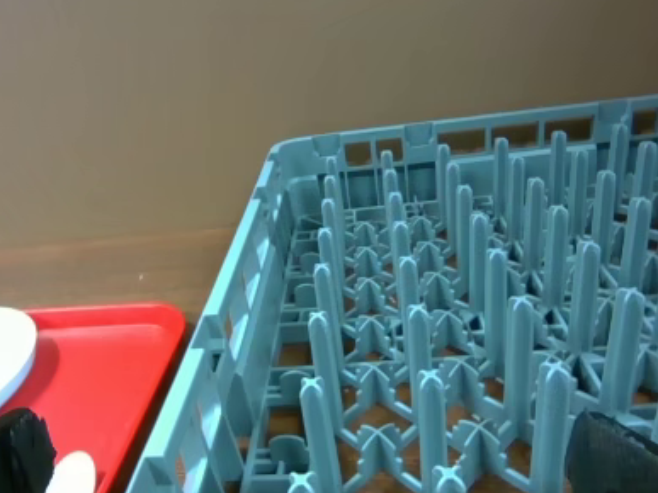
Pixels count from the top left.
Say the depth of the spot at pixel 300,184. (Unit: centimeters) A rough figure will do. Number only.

57

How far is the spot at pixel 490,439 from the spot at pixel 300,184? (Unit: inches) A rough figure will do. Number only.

13

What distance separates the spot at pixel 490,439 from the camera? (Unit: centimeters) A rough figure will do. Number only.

30

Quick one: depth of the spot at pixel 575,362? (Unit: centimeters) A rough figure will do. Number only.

36

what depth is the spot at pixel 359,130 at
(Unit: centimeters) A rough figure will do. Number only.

56

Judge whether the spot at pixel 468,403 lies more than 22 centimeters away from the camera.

Yes.

